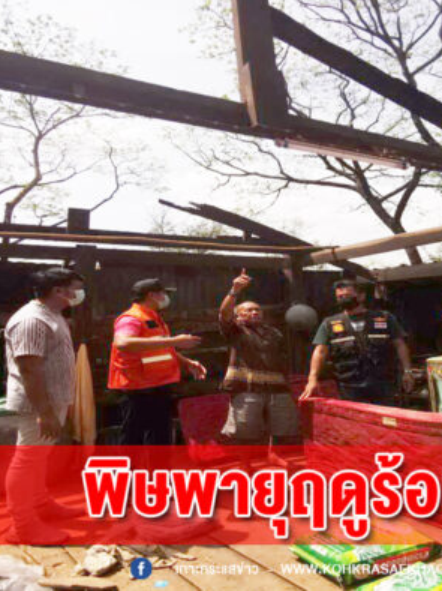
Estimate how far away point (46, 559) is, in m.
3.32
